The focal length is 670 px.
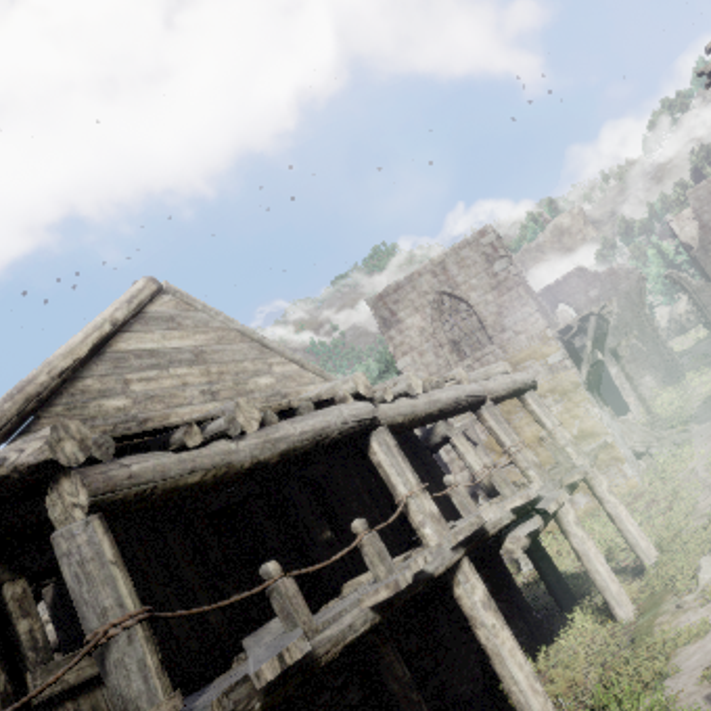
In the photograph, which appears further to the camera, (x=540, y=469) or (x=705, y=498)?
(x=705, y=498)

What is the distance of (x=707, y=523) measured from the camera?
14054mm

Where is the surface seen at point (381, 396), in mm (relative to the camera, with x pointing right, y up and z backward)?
(500, -598, -11370)

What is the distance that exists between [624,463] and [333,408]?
17159mm

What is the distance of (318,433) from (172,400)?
3291mm

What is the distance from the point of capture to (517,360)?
25.3 meters

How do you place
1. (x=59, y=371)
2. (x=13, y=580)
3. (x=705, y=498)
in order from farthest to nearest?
(x=705, y=498) → (x=59, y=371) → (x=13, y=580)

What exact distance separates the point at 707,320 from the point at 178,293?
4139 centimetres

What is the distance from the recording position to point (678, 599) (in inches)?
434

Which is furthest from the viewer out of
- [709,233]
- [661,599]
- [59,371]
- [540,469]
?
[709,233]

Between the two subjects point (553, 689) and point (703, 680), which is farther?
point (553, 689)

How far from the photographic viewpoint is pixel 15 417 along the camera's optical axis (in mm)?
9507

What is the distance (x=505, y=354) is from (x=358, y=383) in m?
16.2

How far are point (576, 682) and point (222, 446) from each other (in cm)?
717

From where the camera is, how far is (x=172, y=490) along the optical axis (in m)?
7.42

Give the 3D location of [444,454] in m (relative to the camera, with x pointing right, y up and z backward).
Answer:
(3.57, -3.64, -26.46)

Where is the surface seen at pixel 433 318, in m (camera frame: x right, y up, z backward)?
(3.24, 1.57, -26.85)

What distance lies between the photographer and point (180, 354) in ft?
39.6

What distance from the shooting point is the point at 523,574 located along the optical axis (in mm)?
23332

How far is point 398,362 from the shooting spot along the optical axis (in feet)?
90.0

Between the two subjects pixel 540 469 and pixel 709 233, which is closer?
pixel 540 469

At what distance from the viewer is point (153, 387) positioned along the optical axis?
11348 mm

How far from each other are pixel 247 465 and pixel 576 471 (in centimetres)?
750
